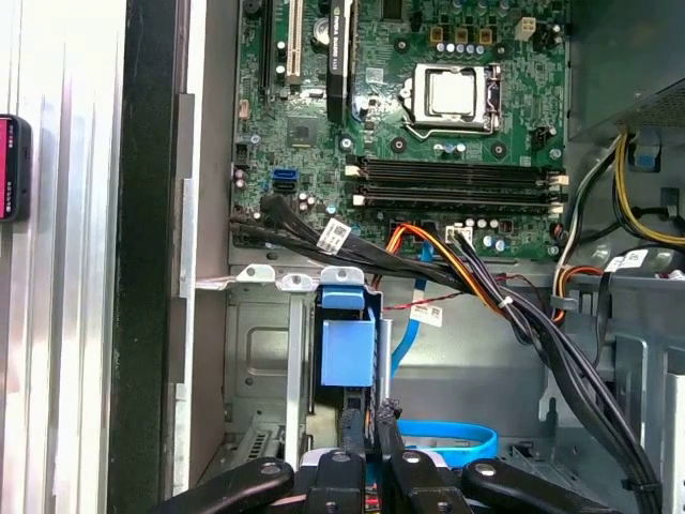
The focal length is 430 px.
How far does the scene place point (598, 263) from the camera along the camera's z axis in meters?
0.323

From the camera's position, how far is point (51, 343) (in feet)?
1.049

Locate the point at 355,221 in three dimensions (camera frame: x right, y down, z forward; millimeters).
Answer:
(11, -30, 308)

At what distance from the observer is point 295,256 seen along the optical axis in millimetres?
312

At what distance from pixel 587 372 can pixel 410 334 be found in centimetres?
9.9

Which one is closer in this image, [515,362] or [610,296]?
[610,296]

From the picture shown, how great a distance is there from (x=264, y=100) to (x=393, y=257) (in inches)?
6.17

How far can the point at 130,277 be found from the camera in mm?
150

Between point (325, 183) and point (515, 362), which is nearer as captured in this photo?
point (325, 183)

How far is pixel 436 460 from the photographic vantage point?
0.118 metres

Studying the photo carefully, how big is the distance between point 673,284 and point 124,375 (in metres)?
0.249

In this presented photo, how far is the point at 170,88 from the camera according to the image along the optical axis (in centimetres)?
15.1

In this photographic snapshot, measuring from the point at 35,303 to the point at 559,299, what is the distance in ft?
1.259

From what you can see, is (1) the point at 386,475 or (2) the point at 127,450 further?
(2) the point at 127,450

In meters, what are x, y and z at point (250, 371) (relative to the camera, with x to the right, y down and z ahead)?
(-0.068, 0.081, 0.319)

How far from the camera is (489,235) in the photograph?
0.310 metres

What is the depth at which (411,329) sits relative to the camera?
0.266 metres

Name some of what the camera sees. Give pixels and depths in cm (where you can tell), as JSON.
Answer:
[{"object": "blue flat cable", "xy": [474, 454]}, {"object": "grey drive cage", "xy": [262, 343], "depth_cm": 32.0}, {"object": "disk", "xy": [348, 347], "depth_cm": 16.9}]
